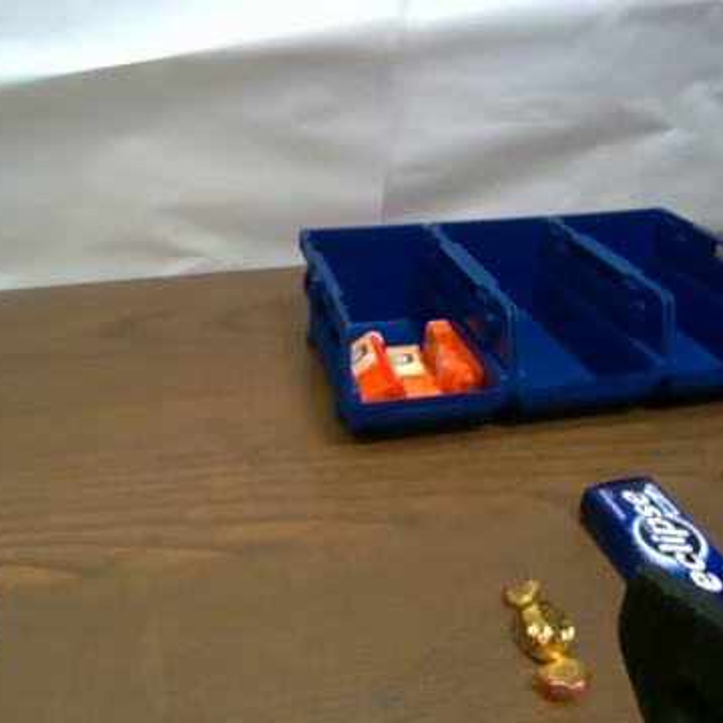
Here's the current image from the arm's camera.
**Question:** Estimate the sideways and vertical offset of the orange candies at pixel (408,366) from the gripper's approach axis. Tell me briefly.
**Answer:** You'd move 2.2 inches right and 4.7 inches down.

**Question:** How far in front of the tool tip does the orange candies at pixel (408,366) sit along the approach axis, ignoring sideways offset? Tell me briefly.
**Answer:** The orange candies at pixel (408,366): 12.5 inches.

